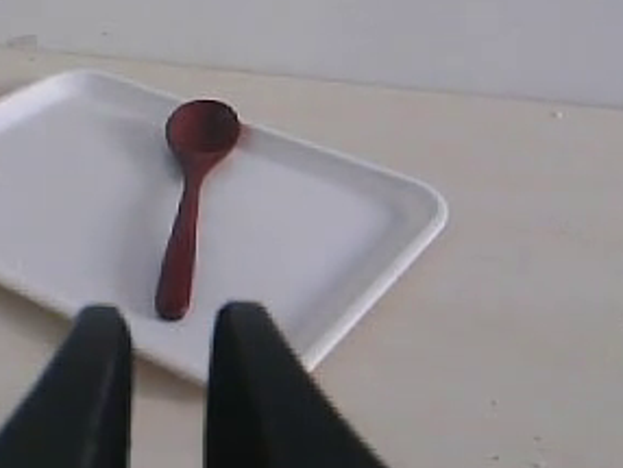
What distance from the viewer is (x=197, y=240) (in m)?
0.52

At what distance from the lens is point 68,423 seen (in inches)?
3.53

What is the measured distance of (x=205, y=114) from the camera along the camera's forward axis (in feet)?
1.99

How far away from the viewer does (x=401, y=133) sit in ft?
2.11

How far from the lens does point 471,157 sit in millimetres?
625

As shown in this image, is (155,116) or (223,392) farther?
(155,116)

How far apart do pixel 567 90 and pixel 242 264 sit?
28.2 centimetres

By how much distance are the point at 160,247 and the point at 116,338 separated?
0.41 metres

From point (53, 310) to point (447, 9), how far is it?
0.33 m

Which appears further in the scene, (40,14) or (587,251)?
(40,14)

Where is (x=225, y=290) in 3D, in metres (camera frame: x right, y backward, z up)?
(-0.039, -0.493, -0.026)

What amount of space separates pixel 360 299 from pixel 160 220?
114mm

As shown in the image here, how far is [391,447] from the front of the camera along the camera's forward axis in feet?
1.40

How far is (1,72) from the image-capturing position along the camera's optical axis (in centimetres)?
66.5

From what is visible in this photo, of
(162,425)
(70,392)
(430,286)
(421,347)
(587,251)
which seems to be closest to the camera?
(70,392)

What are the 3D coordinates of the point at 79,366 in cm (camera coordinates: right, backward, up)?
(-2.1, -9.9, -1.2)

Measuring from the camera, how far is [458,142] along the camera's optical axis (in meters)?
0.64

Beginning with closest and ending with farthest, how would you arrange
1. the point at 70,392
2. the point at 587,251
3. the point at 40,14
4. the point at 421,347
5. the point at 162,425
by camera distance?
the point at 70,392 → the point at 162,425 → the point at 421,347 → the point at 587,251 → the point at 40,14

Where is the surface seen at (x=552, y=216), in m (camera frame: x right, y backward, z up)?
(0.123, -0.581, 0.010)

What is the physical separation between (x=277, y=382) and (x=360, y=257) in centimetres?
42.6

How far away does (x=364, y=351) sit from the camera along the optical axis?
472 millimetres

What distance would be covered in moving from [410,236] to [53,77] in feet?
0.80

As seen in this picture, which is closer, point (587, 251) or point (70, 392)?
point (70, 392)
